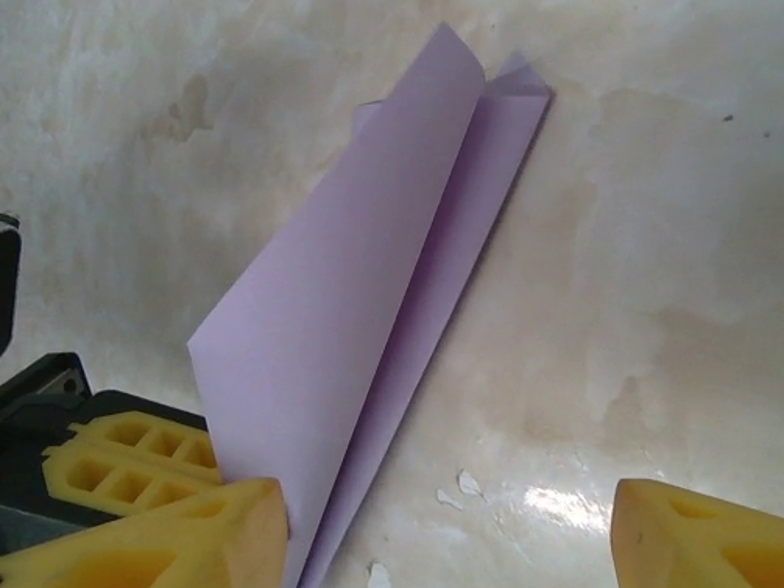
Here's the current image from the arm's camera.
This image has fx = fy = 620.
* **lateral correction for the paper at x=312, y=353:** left
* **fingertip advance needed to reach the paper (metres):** 0.06
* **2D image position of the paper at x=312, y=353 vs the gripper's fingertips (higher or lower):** higher
